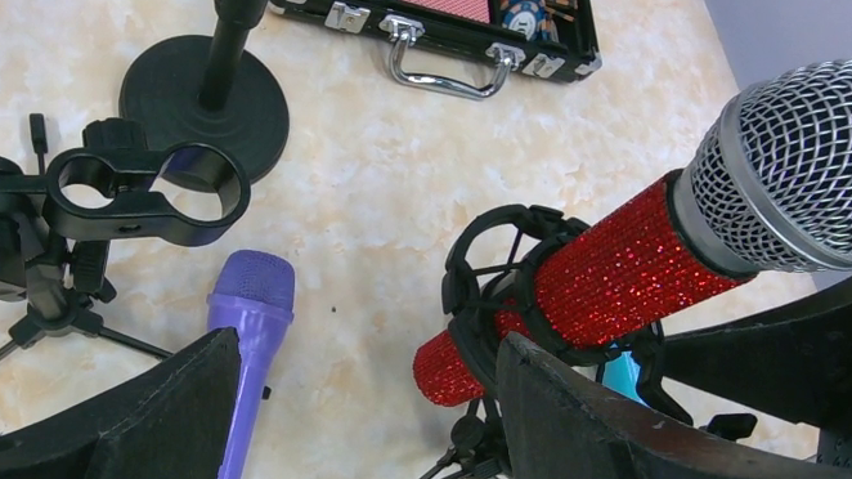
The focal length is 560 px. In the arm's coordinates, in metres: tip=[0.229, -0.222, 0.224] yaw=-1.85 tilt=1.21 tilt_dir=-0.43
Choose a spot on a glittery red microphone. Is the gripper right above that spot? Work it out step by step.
Glittery red microphone: at (730, 219)
Spot straight below the gripper: (228, 406)
Gap right in the picture ≈ 0.075 m
Gap up in the picture ≈ 0.028 m
Picture right, in the arm's axes = (cos(yaw), sin(yaw)) = (cos(-1.85), sin(-1.85)) = (-0.276, -0.961)
Picture up, in the arm's axes = (-sin(yaw), cos(yaw)) = (0.961, -0.276)
Move = gap right × picture right + gap up × picture up = 0.075 × (-0.276, -0.961) + 0.028 × (0.961, -0.276) = (0.006, -0.080) m
New position = tip + move = (0.229, -0.222) + (0.006, -0.080) = (0.235, -0.302) m
Distance to move = √(0.006² + (-0.080)²) = 0.080 m
Lined up (within 0.02 m)? 0.080 ≥ 0.02, so no
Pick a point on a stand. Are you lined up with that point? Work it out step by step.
Stand: at (200, 93)
Spot straight below the gripper: (228, 406)
Gap right in the picture ≈ -0.038 m
Gap up in the picture ≈ 0.189 m
Picture right, in the arm's axes = (cos(yaw), sin(yaw)) = (cos(-1.85), sin(-1.85)) = (-0.276, -0.961)
Picture up, in the arm's axes = (-sin(yaw), cos(yaw)) = (0.961, -0.276)
Move = gap right × picture right + gap up × picture up = -0.038 × (-0.276, -0.961) + 0.189 × (0.961, -0.276) = (0.192, -0.016) m
New position = tip + move = (0.229, -0.222) + (0.192, -0.016) = (0.421, -0.238) m
Distance to move = √(0.192² + (-0.016)²) = 0.193 m
Lined up (within 0.02 m)? 0.193 ≥ 0.02, so no
